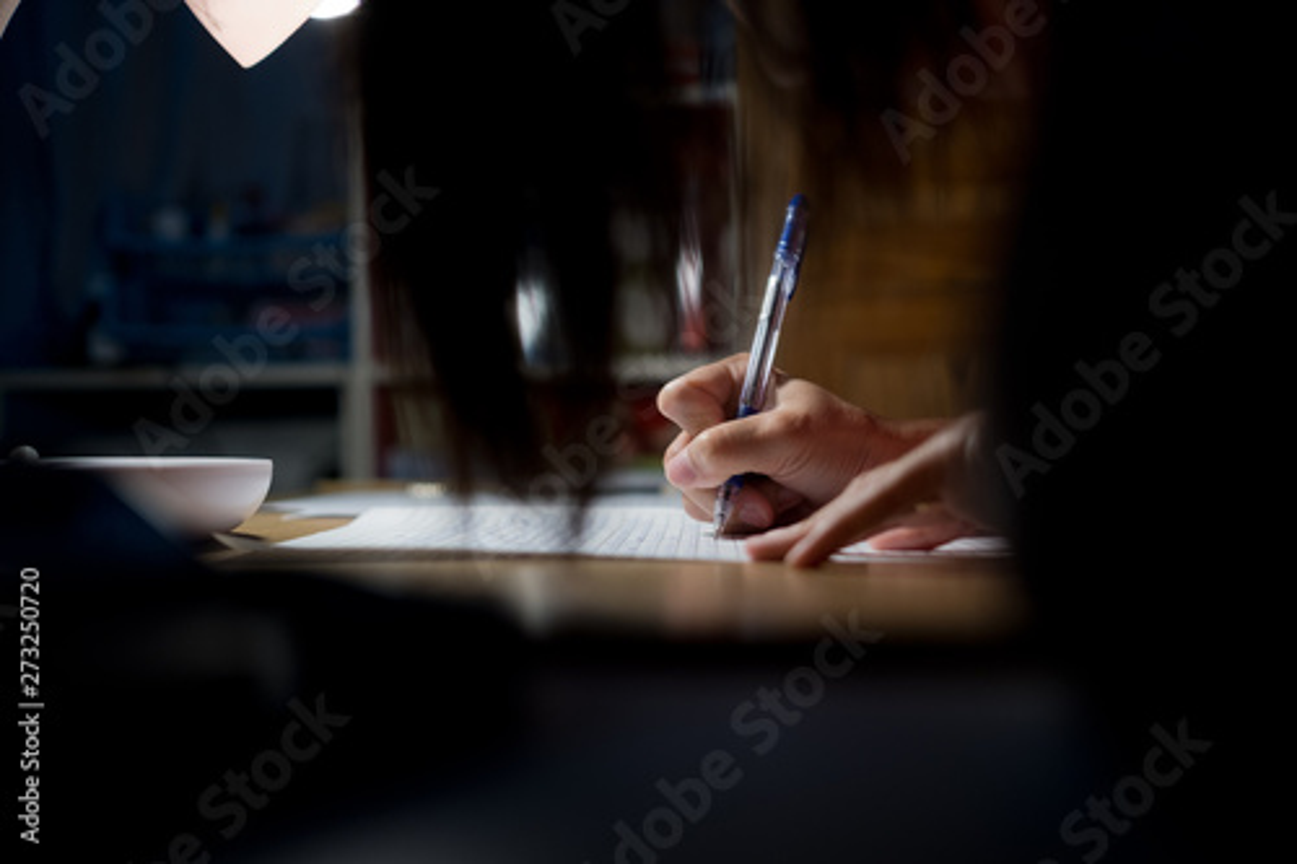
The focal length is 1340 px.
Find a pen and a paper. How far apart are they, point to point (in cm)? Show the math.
Pen: at (766, 336), depth ≈ 54.5 cm
Paper: at (559, 535), depth ≈ 56.3 cm
Gap in the image plane ≈ 11.9 cm
Depth gap = 56.3 - 54.5 = 1.8 cm
Distance = √(gap in the image plane² + depth gap²) = √(11.9² + 1.8²) = 12.0 cm
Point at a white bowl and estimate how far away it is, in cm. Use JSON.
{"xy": [182, 489], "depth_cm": 53.2}
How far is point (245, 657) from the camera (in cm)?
41.6
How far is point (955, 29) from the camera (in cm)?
48.2
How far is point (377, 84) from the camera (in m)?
0.463
